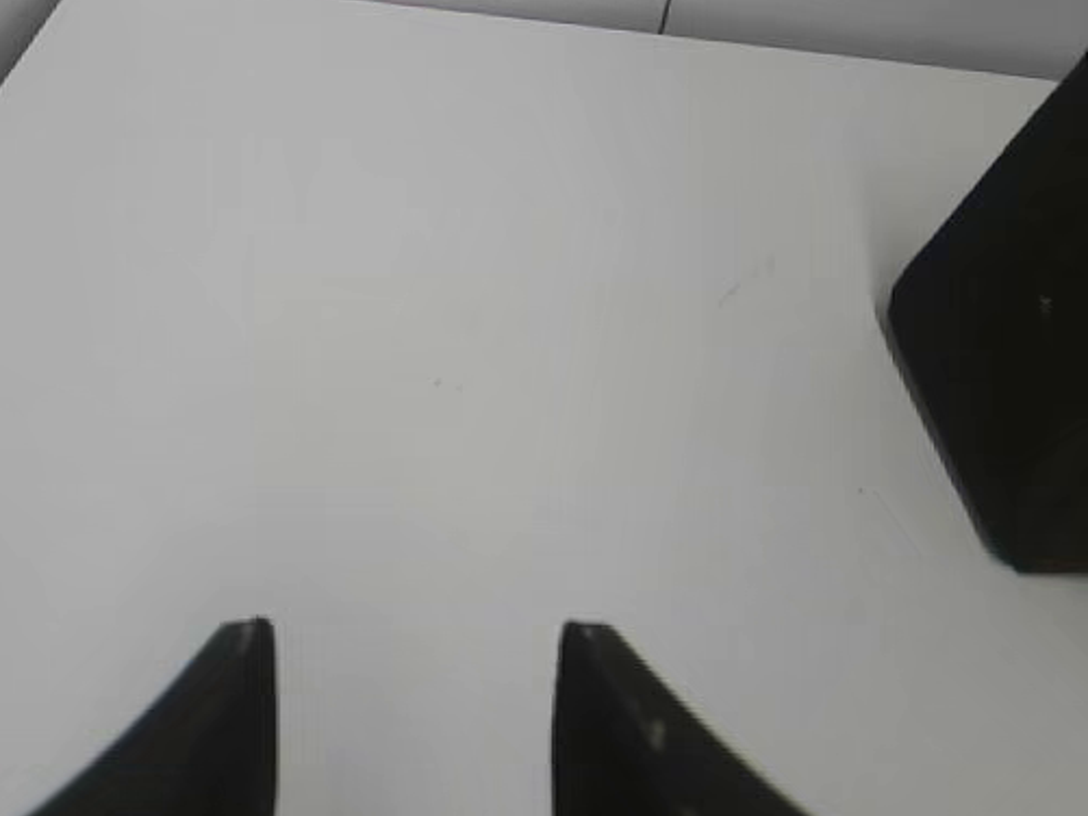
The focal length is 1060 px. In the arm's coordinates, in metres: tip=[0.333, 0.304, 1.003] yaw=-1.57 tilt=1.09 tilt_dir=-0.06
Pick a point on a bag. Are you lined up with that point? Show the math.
Bag: at (1013, 346)
Spot straight below the gripper: below the picture
Offset right in the picture ≈ 0.247 m
Offset up in the picture ≈ 0.240 m
Picture right, in the arm's axes = (cos(yaw), sin(yaw)) = (cos(-1.57), sin(-1.57)) = (0.001, -1.000)
Picture up, in the arm's axes = (-sin(yaw), cos(yaw)) = (1.000, 0.001)
Move = offset right × picture right + offset up × picture up = 0.247 × (0.001, -1.000) + 0.240 × (1.000, 0.001) = (0.240, -0.247) m
Target = tip + move = (0.333, 0.304) + (0.240, -0.247) = (0.573, 0.057) m
Distance to move = √(0.240² + (-0.247)²) = 0.344 m
Lined up (within 0.02 m)? 0.344 ≥ 0.02, so no
